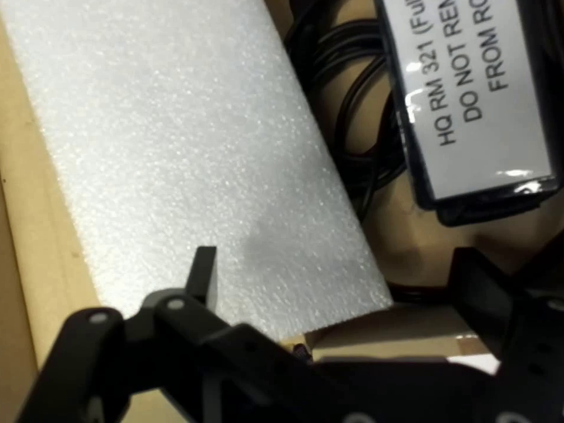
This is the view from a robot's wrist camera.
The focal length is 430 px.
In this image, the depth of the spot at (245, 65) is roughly 7 in.
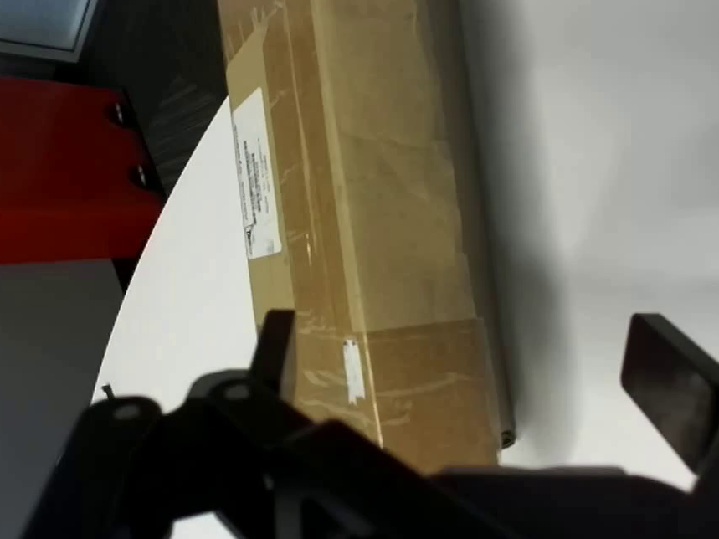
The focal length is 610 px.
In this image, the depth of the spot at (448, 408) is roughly 9 in.
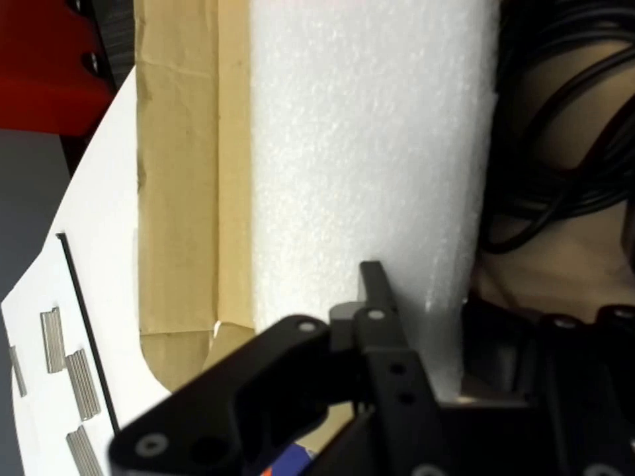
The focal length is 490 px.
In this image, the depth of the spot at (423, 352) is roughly 6 in.
